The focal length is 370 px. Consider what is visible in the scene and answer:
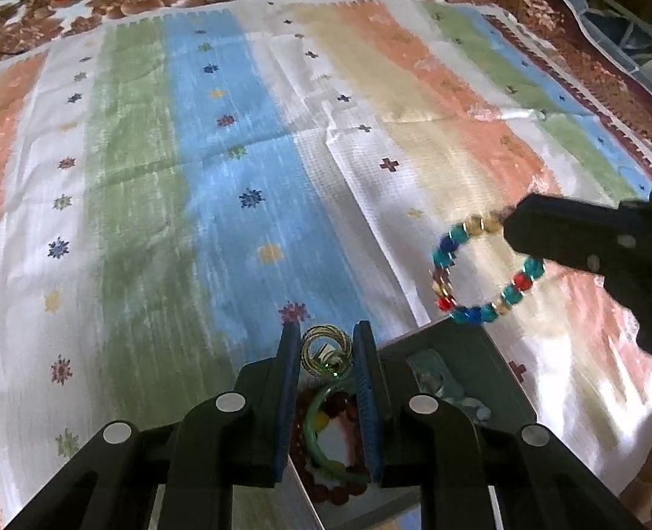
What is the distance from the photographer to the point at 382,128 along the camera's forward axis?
392 mm

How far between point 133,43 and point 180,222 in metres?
0.37

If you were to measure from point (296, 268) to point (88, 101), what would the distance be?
0.35 m

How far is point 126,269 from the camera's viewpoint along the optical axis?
0.898ft

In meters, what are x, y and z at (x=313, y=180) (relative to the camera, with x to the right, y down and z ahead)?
(-0.012, -0.080, 0.344)

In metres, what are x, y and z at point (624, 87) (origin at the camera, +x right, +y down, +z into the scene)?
(0.811, -0.464, 0.665)

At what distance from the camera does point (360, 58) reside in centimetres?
47.7

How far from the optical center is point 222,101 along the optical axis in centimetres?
39.1

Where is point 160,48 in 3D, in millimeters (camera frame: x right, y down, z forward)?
(-247, -317, 438)

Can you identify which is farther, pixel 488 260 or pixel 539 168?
pixel 539 168

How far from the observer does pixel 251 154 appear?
35.1 centimetres

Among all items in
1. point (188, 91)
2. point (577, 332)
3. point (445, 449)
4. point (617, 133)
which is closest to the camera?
point (445, 449)

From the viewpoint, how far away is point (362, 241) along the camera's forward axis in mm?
316

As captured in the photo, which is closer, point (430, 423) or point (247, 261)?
point (430, 423)

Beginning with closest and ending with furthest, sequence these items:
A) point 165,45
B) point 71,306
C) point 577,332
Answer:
point 71,306
point 577,332
point 165,45

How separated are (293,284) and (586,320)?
29.0 centimetres

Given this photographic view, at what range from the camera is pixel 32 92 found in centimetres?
36.7

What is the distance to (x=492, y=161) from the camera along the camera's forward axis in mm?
397

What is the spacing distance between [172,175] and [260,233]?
0.11 m

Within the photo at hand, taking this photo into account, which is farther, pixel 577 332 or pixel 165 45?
pixel 165 45

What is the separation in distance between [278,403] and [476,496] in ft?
0.16

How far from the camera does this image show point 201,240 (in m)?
0.30

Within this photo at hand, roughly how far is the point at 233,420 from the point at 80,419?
214mm
